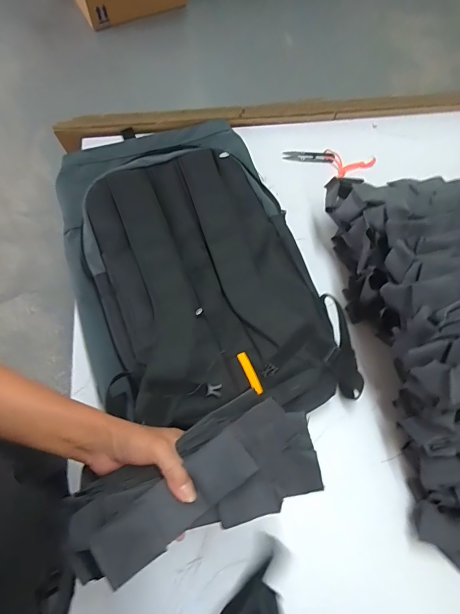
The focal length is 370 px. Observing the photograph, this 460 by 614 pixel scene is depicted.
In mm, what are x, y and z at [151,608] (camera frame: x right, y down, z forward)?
(-97, 372, 454)

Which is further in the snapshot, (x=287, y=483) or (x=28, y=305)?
(x=28, y=305)

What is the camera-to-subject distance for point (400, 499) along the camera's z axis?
0.502 metres

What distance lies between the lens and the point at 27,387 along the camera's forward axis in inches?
13.31

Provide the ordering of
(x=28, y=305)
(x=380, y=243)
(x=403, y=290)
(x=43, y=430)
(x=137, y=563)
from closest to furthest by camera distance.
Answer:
(x=137, y=563) → (x=43, y=430) → (x=403, y=290) → (x=380, y=243) → (x=28, y=305)

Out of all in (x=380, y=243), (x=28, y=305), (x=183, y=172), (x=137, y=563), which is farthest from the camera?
(x=28, y=305)

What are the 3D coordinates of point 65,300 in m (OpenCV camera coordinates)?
(-0.713, -0.029, 1.589)

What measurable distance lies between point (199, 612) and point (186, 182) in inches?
24.36

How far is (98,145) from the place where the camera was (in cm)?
77.2

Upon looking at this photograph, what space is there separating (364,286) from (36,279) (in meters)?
1.514

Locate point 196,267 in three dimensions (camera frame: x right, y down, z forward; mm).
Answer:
(-54, -64, 589)

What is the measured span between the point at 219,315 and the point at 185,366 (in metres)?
0.095

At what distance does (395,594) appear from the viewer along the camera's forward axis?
0.458 m

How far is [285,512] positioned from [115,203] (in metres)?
0.537

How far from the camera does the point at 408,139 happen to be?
2.688ft

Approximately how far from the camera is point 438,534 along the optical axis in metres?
0.457

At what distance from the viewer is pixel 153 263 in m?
0.579

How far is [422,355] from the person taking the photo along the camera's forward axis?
0.407 metres

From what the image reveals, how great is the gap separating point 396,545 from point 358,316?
0.318 metres

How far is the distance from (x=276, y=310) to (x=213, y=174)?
0.891 feet

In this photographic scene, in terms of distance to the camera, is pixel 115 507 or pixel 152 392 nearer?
pixel 115 507

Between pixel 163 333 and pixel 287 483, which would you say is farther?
pixel 163 333

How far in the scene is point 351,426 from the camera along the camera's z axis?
54.4 cm
